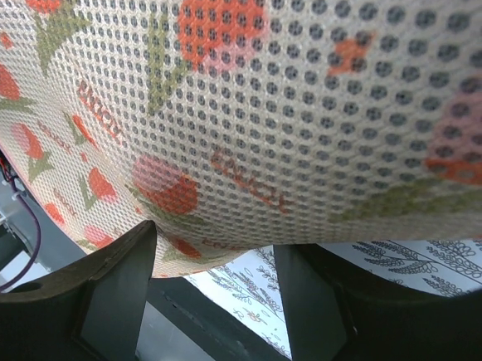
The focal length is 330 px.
Laterally, the fern-printed table cover seen at x=440, y=268 lies away from the gripper tips by 8.0 centimeters right.
